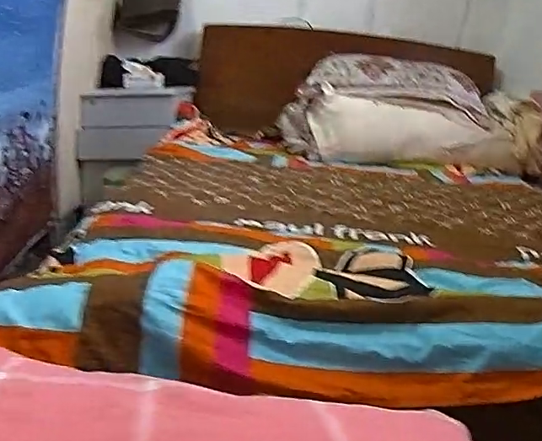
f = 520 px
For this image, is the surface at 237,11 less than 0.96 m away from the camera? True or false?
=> False
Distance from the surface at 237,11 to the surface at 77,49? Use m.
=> 0.83
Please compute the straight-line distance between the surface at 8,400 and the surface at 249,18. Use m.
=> 2.40
